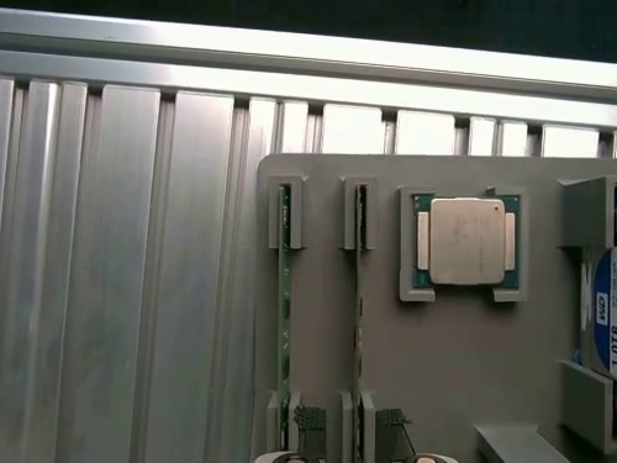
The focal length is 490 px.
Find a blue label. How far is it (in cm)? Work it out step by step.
Position in the image: (601, 295)
Opposite edges: (601, 257), (601, 361)
Apparent span = 361 - 257 = 104 px
Physical span: about 5.0 cm
Distance from the camera = focal length * physical span / apparent span = 490 * 5.0 / 104 = 23.6 cm
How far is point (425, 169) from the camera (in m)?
0.256
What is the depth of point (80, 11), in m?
1.105
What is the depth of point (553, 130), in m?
0.264
